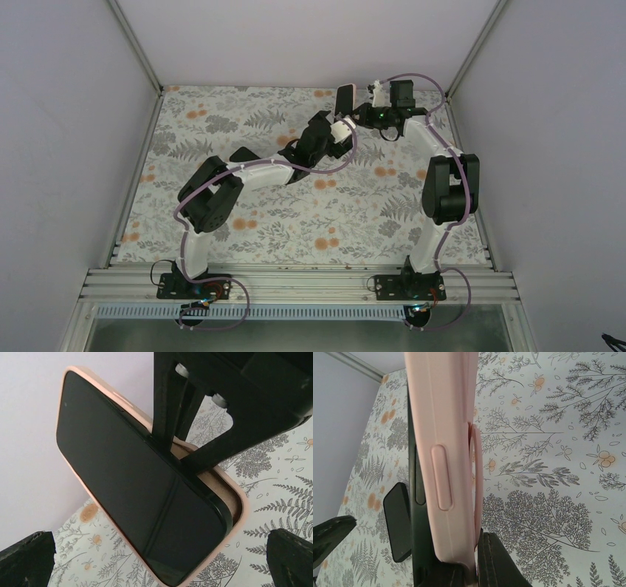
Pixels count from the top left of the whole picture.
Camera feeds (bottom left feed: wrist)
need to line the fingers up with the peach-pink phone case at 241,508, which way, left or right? right
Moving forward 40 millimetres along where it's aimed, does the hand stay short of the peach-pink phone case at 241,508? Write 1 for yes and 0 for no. 0
